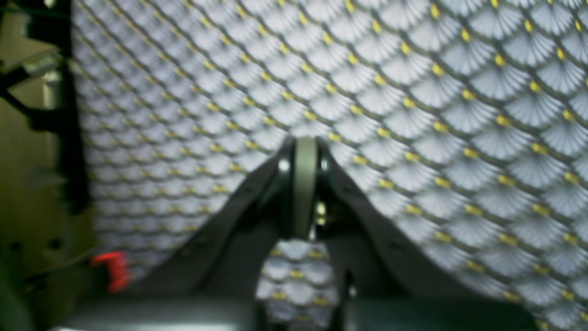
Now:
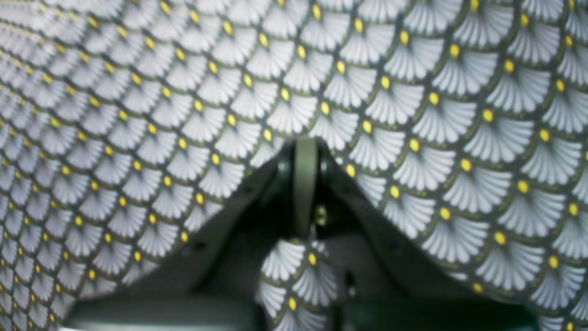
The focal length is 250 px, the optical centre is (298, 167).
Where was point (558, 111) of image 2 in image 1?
out of view
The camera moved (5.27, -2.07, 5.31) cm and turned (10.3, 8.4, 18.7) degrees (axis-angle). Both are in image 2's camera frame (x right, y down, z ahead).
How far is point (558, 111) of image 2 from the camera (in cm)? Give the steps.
Match in image 1: out of view, so can't triangulate
Depth by eye ≈ 12.4 cm
